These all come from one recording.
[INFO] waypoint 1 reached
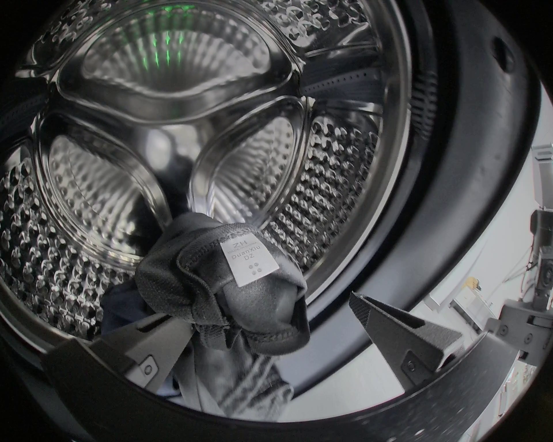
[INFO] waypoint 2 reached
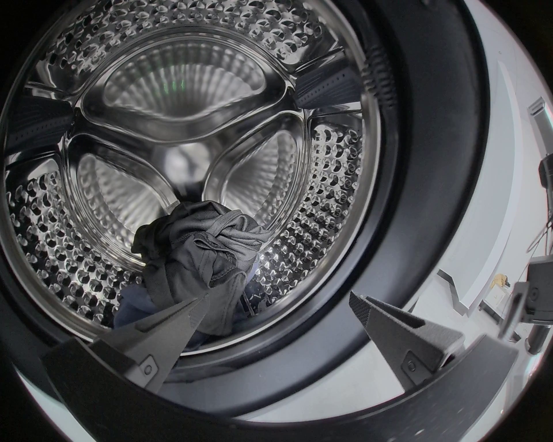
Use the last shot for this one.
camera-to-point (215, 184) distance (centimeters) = 24.1
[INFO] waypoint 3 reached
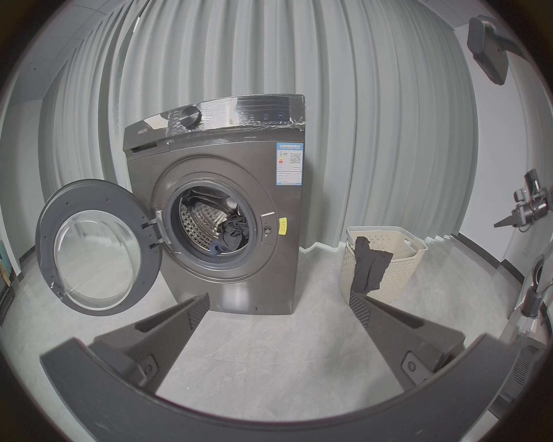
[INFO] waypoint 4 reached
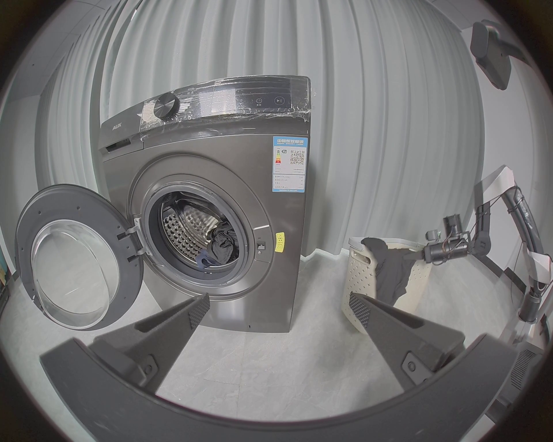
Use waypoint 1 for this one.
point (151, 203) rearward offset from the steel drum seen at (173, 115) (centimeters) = 3.8
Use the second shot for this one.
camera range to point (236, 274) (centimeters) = 16.6
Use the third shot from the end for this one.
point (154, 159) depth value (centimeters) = 18.5
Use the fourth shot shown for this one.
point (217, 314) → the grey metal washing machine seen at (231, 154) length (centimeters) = 56.3
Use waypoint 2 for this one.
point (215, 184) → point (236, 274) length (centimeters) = 15.6
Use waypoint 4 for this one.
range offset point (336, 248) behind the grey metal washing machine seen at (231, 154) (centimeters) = 77.6
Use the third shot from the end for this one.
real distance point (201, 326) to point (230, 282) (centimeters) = 5.9
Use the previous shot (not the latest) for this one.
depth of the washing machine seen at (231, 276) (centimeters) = 53.7
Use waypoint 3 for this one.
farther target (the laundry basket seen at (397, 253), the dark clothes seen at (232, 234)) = laundry basket
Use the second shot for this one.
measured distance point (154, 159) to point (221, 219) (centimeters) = 15.8
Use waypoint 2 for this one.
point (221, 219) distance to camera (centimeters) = 17.7
